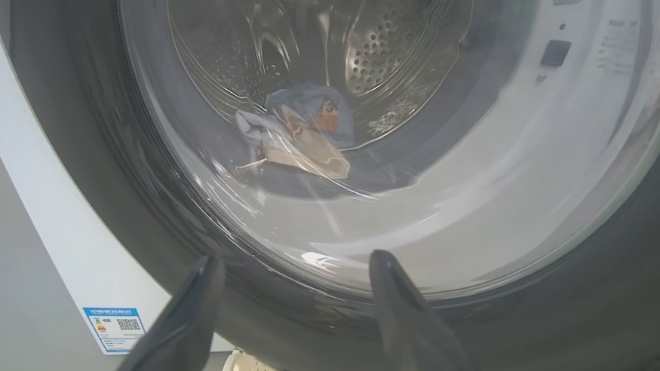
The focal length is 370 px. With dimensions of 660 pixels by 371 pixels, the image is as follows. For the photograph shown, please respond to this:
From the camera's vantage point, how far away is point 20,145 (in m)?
0.296

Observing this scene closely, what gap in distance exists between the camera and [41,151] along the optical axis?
299 millimetres

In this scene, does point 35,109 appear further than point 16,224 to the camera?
No

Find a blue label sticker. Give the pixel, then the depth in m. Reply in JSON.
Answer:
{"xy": [115, 326], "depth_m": 0.456}

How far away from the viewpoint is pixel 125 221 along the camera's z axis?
0.305 m

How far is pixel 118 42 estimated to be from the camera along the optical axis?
0.830 ft

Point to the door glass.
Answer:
(300, 129)

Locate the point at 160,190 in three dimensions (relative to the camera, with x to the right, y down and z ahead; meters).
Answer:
(-0.143, 0.004, 0.300)

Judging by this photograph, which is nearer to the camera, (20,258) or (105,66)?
(105,66)

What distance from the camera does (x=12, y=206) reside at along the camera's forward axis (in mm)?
682

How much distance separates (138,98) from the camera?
0.277 m

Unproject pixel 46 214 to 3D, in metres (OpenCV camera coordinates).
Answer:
(-0.280, 0.029, 0.339)

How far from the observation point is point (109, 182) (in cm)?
29.1

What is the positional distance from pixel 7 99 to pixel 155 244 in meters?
0.164

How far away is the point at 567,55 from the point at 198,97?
32.9 centimetres

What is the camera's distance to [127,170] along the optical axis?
290 mm

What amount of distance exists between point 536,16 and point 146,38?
12.26 inches

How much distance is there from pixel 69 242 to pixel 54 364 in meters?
0.266
